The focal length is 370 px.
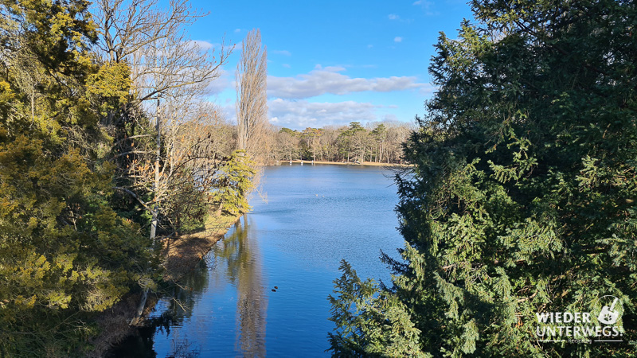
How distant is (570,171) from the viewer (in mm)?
7910

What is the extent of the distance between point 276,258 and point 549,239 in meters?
16.6

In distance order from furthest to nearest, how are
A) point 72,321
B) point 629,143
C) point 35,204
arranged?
point 72,321
point 35,204
point 629,143

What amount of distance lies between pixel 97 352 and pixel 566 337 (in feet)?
39.0

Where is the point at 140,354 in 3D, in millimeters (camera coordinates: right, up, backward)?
(-5609, -5534, -11602)

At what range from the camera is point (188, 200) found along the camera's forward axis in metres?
16.4

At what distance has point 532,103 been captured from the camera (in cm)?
884

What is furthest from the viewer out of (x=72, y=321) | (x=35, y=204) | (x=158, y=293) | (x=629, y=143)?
(x=158, y=293)

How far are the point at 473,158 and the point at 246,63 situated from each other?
3041 centimetres

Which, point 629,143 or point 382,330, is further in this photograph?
point 382,330

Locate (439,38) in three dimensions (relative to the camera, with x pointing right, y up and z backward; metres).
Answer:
(3.48, 4.02, -10.54)

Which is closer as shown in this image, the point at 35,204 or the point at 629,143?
the point at 629,143

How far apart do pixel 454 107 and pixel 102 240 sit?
33.7ft

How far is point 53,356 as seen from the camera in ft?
28.0

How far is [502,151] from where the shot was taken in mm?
9742

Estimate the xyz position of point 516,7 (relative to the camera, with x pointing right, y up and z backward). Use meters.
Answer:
(5.28, 4.58, -9.83)

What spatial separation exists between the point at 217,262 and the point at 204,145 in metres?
6.67

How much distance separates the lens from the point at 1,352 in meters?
7.77

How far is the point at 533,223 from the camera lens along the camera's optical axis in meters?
7.44

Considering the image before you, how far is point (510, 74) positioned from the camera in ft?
29.8

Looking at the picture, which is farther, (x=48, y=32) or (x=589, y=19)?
(x=48, y=32)

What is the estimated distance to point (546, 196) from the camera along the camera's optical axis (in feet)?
25.0

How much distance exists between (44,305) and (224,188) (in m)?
19.3
